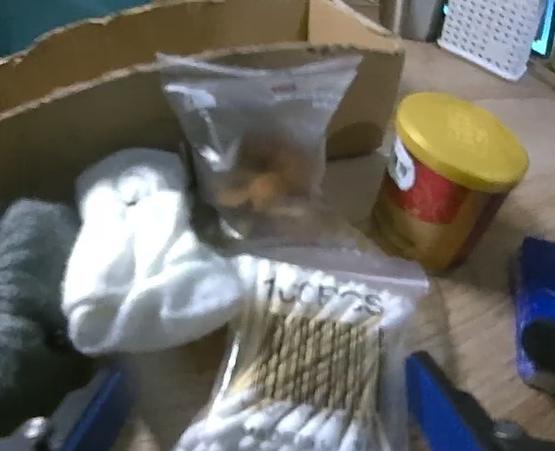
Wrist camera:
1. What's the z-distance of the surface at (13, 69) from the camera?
Roughly 18 centimetres
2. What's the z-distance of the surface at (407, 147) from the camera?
Roughly 12 centimetres
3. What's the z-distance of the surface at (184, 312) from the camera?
Roughly 9 centimetres
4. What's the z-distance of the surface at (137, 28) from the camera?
Roughly 20 centimetres
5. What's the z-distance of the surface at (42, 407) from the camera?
Roughly 8 centimetres
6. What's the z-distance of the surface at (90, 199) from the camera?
Roughly 12 centimetres
